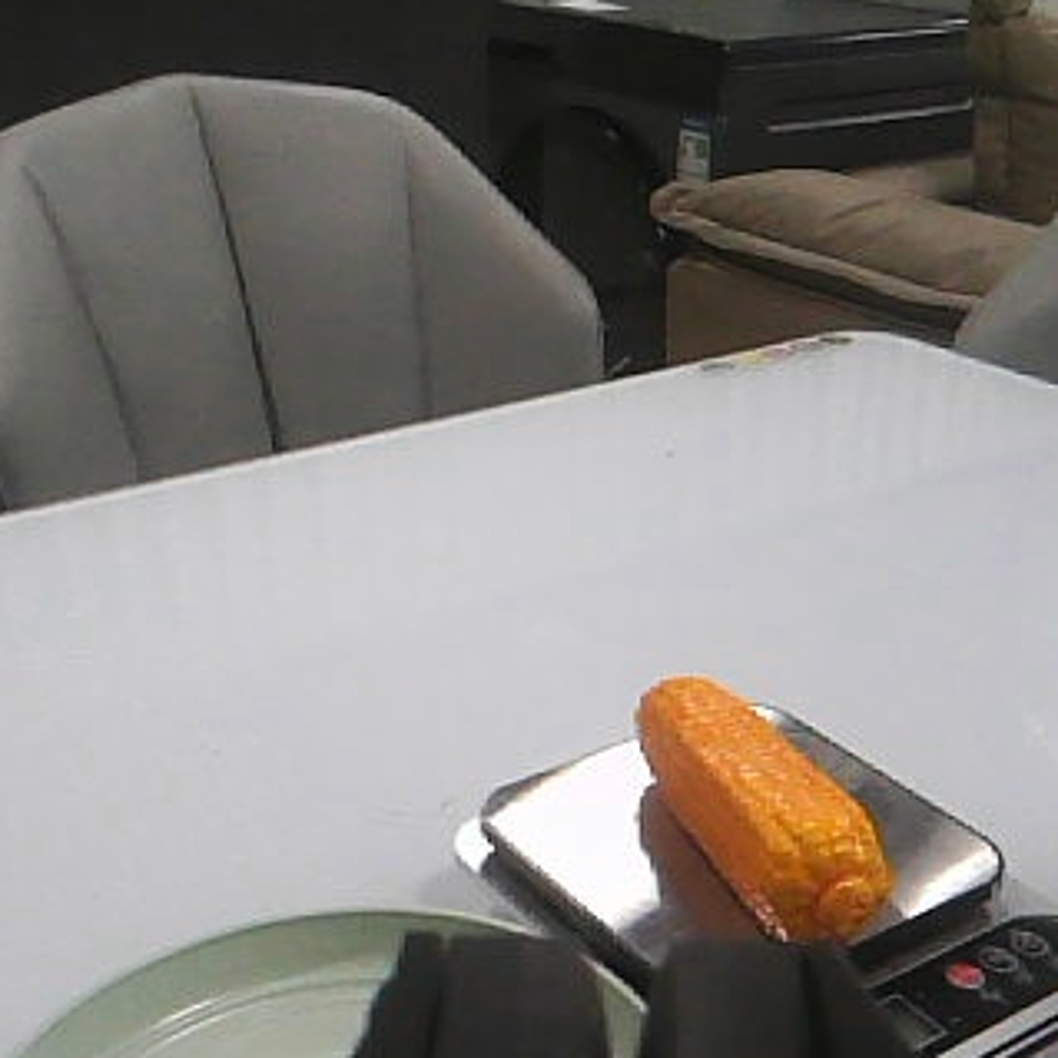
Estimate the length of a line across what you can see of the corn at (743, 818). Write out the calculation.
True span ≈ 4.4 cm
Endpoints: (705, 851), (812, 762)
Span in pixels = √((812 - 705)² + (851 - 762)²) = 139 px
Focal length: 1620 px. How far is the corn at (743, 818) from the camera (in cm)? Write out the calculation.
Depth = focal length · true span / span in pixels = 1620 · 4.4 / 139 = 51.3 cm
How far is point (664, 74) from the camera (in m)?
2.126
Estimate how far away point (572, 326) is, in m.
1.252
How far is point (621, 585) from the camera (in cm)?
81.5
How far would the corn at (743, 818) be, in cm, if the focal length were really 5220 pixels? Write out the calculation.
Depth = focal length · true span / span in pixels = 5220 · 4.4 / 139 = 165.2 cm
